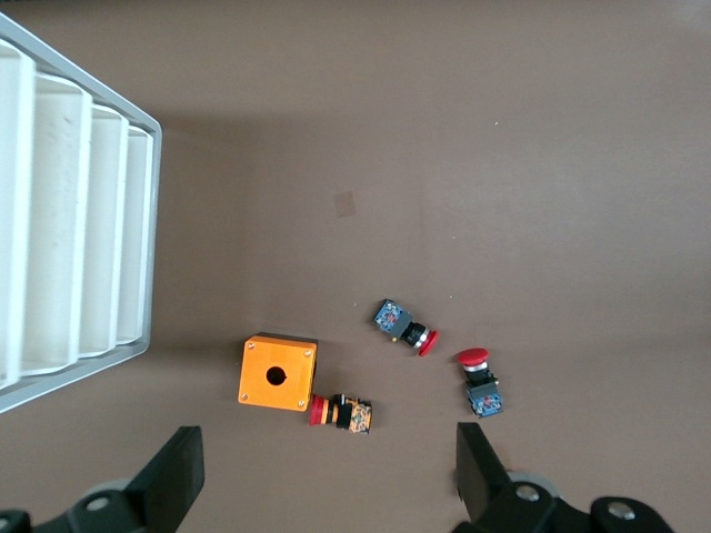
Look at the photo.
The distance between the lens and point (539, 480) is 546 millimetres.
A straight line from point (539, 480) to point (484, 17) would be 588 millimetres long.
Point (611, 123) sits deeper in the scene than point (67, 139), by 158 millimetres.
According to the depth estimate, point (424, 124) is 534 millimetres from the camera.
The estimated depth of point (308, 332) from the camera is 539 millimetres.
